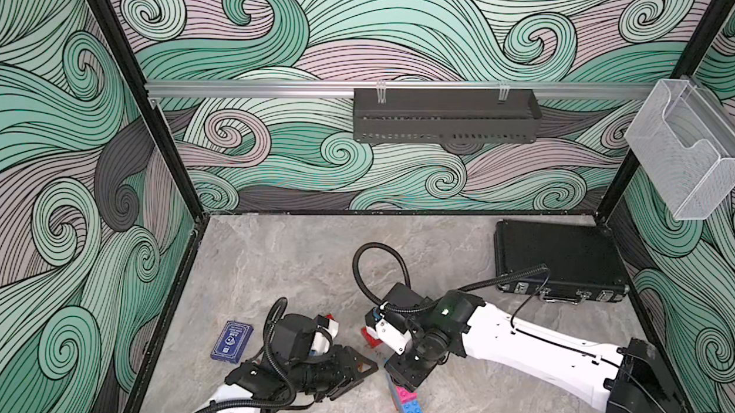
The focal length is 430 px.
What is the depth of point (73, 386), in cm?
78.2
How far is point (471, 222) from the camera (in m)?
1.216
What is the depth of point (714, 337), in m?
0.878
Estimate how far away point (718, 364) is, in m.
0.864
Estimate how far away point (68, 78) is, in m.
0.770
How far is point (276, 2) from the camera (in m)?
0.848
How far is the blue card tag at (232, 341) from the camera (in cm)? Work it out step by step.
Edge pixels: (224, 361), (239, 321)
Physical size ≈ 9.4 cm
Size in the image = √((239 - 224)² + (361 - 321)²) = 43 px
Distance from the camera = focal length × physical size / size in the image = 430 × 9.4 / 43 = 94.0 cm
